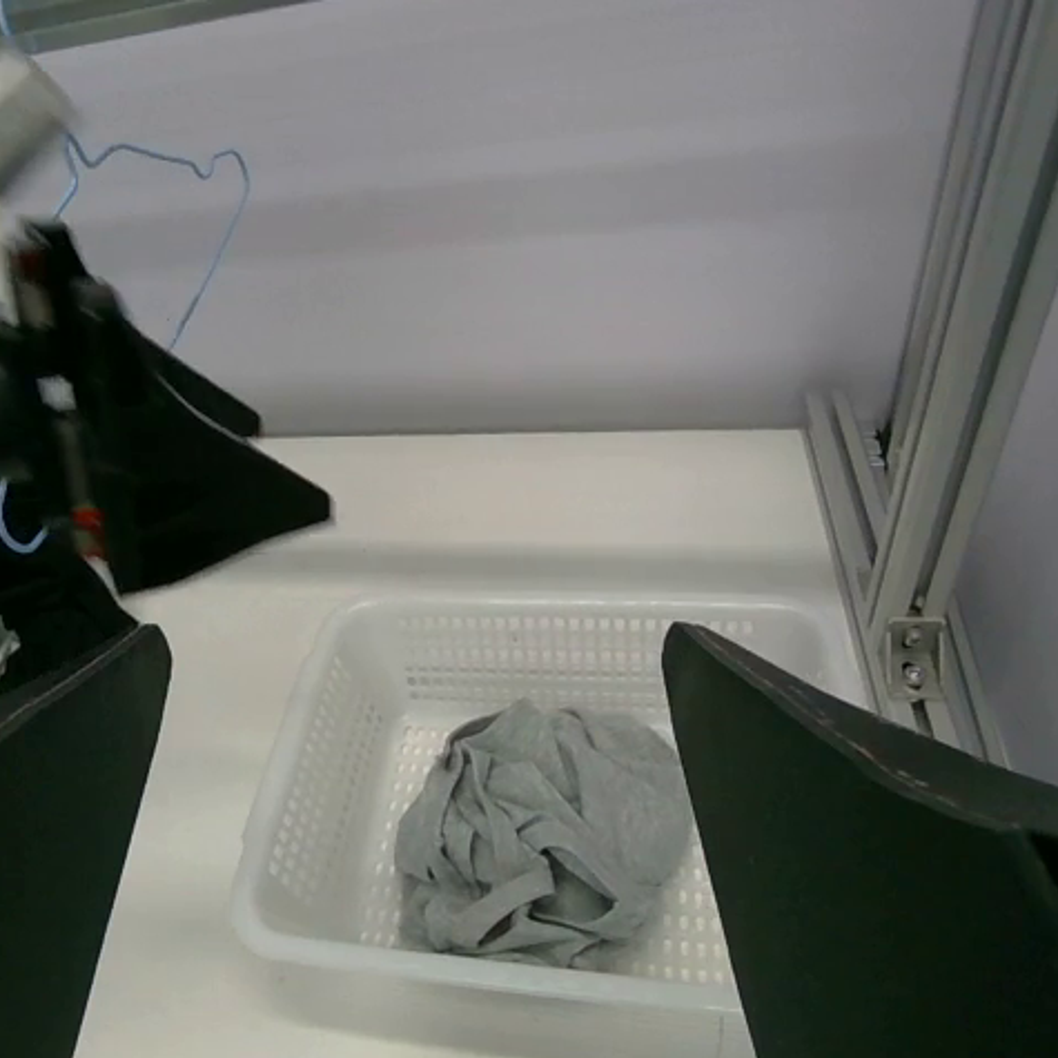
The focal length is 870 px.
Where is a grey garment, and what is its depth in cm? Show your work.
Pixel: (546, 825)
Edge pixels: (404, 815), (682, 855)
Apparent span = sqrt((682 - 404)**2 + (855 - 815)**2) = 281 px
Actual span ~ 17.7 cm
Distance from the camera = focal length * actual span / apparent span = 870 * 17.7 / 281 = 54.8 cm
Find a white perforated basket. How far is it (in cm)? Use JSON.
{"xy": [399, 673], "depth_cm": 66.3}
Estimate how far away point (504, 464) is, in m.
0.901
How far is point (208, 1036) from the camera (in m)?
0.533
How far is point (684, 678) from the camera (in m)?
0.141
